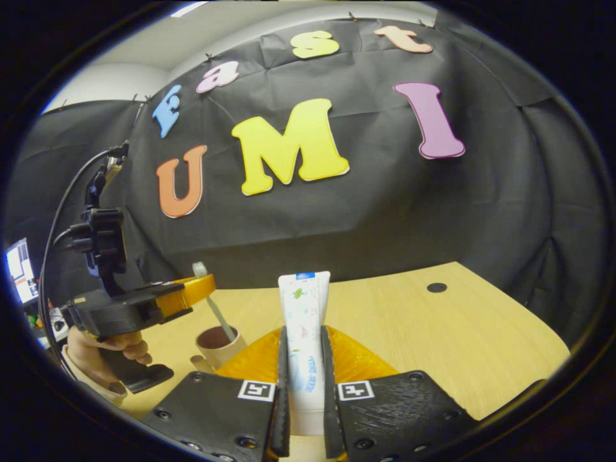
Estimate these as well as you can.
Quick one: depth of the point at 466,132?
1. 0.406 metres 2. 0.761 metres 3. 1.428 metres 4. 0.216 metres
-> 1.
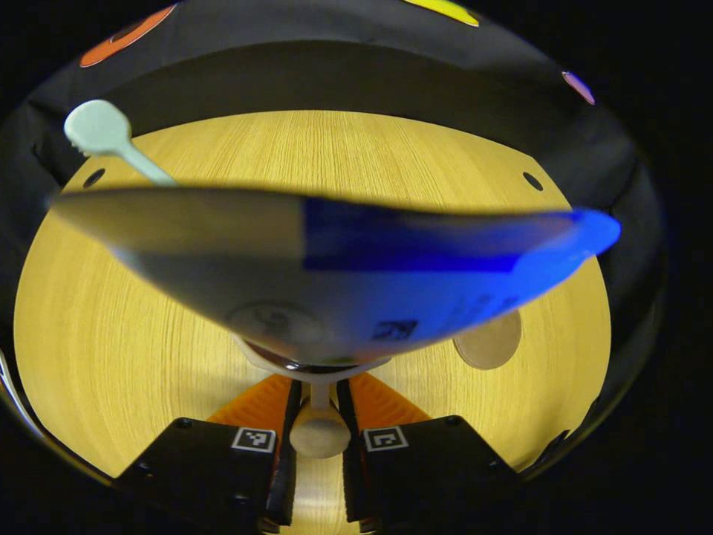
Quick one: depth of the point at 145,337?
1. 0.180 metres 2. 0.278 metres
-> 1.
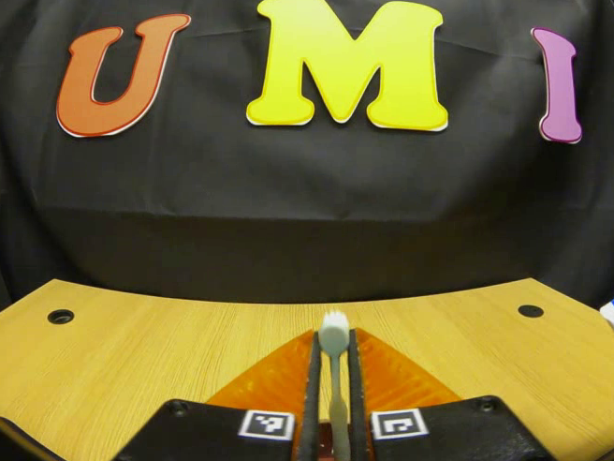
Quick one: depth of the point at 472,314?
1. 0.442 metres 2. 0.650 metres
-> 1.
